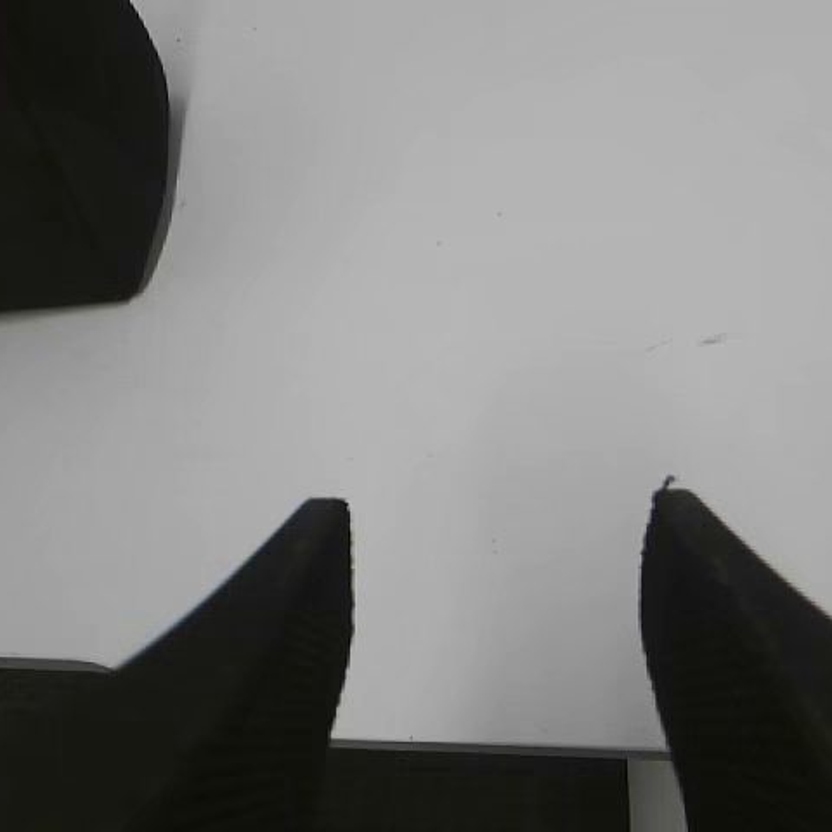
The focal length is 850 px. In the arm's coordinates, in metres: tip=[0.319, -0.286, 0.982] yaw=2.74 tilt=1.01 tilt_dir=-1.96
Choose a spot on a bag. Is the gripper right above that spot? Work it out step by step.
Bag: pixel (61, 111)
Where the gripper would land: (502, 789)
Error right in the picture ≈ -0.175 m
Error up in the picture ≈ 0.243 m
Picture right, in the arm's axes = (cos(yaw), sin(yaw)) = (cos(2.74), sin(2.74)) = (-0.920, 0.391)
Picture up, in the arm's axes = (-sin(yaw), cos(yaw)) = (-0.391, -0.920)
Move = error right · picture right + error up · picture up = -0.175 · (-0.920, 0.391) + 0.243 · (-0.391, -0.920) = (0.066, -0.292) m
Goal = tip + move = (0.319, -0.286) + (0.066, -0.292) = (0.385, -0.578) m
Length of the move = √(0.066² + (-0.292)²) = 0.299 m
Lined up (within 0.02 m)? 0.299 ≥ 0.02, so no
